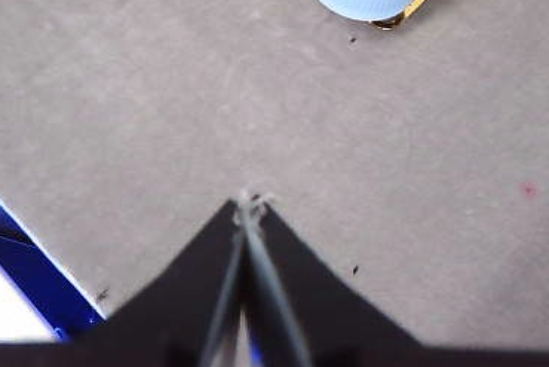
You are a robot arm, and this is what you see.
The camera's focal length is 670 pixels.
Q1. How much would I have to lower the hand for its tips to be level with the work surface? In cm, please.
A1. The drop is 31.8 cm.

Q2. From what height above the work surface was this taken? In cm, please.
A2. It's 44.3 cm up.

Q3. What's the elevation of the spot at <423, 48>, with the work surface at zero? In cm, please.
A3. It's 0.0 cm up.

